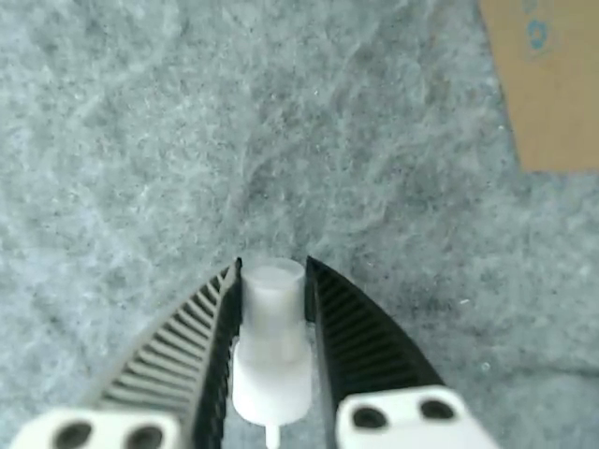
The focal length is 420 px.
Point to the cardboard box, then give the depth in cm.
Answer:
(552, 84), 11.2 cm

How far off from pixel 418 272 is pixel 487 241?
0.025 m

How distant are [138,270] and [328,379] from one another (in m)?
0.080

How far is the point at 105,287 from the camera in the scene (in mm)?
139

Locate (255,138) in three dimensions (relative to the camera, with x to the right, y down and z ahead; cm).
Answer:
(-1.3, -2.9, 13.5)

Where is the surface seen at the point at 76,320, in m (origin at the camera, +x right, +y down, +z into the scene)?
(-0.073, 0.031, 0.141)

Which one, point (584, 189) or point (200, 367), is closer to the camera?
point (200, 367)

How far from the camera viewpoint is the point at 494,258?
0.463ft

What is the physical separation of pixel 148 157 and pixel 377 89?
7.6cm

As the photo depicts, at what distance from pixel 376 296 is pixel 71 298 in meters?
0.101

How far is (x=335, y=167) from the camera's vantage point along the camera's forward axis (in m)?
0.137

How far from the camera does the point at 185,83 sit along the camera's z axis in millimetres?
134

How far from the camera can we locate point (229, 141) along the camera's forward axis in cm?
13.6

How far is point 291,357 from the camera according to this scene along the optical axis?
0.121 metres

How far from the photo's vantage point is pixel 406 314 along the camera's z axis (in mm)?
142

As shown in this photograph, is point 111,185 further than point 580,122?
Yes

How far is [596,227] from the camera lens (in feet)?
0.462

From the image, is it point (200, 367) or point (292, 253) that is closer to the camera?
point (200, 367)
